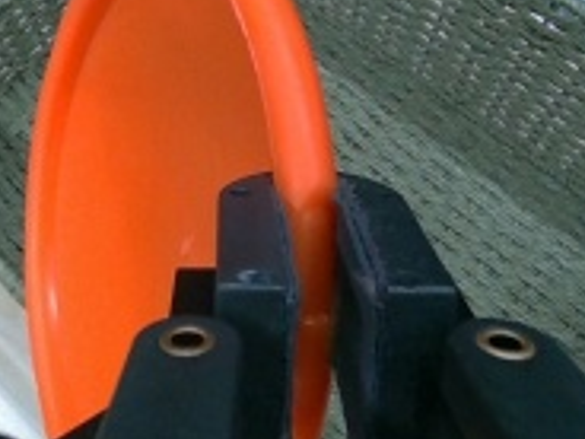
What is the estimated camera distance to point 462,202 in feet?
1.330

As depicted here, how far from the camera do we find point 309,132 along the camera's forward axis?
0.332 ft

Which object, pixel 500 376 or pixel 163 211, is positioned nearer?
pixel 500 376

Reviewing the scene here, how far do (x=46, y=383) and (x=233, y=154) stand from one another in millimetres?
126

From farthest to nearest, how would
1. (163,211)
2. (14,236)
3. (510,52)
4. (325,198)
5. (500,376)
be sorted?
(14,236) → (510,52) → (163,211) → (325,198) → (500,376)

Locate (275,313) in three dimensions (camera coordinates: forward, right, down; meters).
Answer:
(0.077, -0.002, 0.010)

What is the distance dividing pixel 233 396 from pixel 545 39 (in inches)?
12.71

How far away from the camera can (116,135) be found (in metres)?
0.218

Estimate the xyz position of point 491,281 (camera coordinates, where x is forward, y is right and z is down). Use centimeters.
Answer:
(38.9, 10.7, 3.3)

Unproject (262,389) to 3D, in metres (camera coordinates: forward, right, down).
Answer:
(0.079, -0.004, 0.019)

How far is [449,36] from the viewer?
0.384m

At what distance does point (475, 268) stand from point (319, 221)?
1.021ft

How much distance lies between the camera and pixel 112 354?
0.740ft

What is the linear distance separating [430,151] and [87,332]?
25.0cm

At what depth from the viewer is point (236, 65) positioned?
0.539 ft

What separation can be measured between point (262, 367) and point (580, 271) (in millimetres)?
351

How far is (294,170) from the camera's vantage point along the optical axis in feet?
0.325

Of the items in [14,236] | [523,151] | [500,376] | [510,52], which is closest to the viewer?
[500,376]

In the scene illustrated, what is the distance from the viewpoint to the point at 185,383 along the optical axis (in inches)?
2.58

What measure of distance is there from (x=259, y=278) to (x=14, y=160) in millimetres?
368

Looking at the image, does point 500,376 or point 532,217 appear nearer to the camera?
point 500,376

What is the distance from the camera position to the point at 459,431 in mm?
72

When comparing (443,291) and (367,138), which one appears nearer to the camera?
(443,291)
